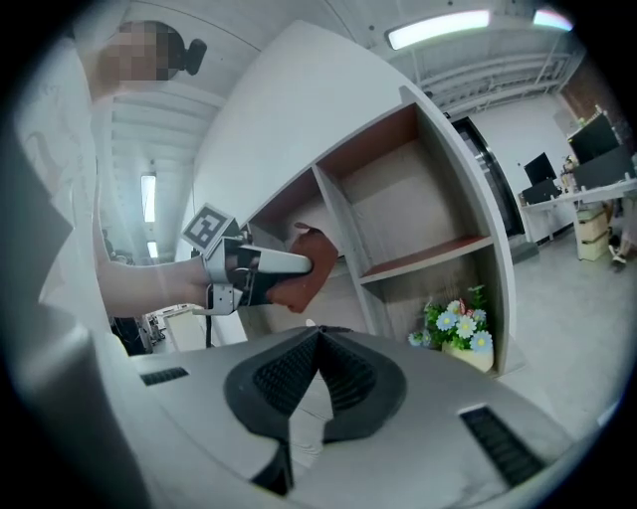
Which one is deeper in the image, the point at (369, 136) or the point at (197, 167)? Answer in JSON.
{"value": "point at (197, 167)"}
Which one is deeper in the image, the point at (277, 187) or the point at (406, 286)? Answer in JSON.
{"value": "point at (277, 187)"}
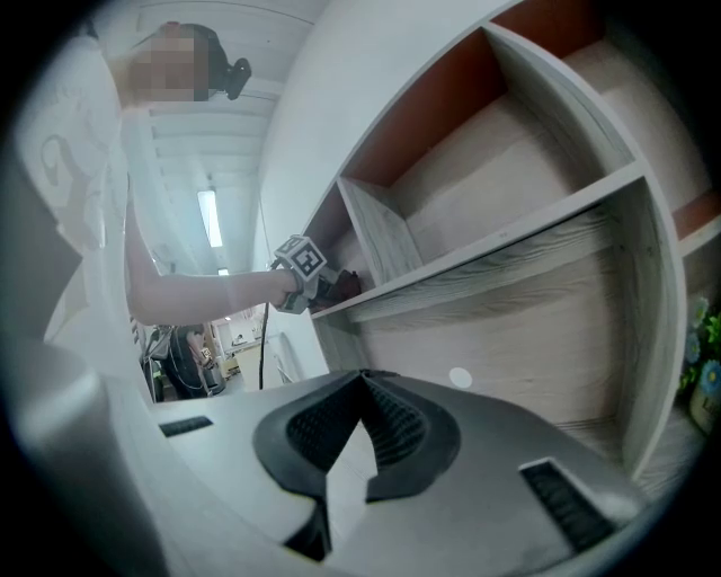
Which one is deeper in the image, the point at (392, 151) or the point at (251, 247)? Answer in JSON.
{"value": "point at (251, 247)"}
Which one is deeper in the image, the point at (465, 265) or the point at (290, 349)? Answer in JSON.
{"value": "point at (290, 349)"}
